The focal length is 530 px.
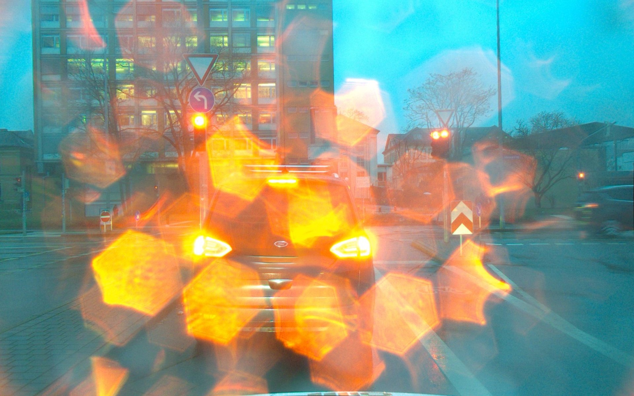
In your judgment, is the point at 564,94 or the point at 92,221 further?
the point at 92,221

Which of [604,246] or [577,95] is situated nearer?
[577,95]

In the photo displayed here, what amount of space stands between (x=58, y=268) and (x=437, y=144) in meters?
22.4

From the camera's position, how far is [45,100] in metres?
76.5

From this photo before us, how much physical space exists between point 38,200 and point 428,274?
210 feet

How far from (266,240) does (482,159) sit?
8.81 m

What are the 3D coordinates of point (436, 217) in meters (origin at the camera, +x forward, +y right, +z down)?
(12.58, 2.70, 0.51)

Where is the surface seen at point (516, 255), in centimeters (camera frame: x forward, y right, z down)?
(1208, 441, 130)

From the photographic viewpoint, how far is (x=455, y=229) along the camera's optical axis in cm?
1245

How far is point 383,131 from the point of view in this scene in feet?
51.8

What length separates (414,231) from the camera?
41.3 ft

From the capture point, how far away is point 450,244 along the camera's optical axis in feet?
41.0

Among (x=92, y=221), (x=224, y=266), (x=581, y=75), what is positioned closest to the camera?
(x=224, y=266)

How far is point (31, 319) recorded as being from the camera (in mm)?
6186

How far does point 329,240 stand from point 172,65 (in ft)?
29.6

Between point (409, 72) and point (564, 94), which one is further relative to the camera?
point (409, 72)

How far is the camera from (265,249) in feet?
15.4

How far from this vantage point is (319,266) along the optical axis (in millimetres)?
4700

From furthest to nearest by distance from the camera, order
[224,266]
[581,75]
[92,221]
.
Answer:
1. [92,221]
2. [581,75]
3. [224,266]

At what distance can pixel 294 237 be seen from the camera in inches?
186

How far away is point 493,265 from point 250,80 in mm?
6981

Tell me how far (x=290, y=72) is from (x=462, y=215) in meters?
5.22

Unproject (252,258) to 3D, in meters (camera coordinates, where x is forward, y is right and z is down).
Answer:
(4.69, -0.61, 0.53)
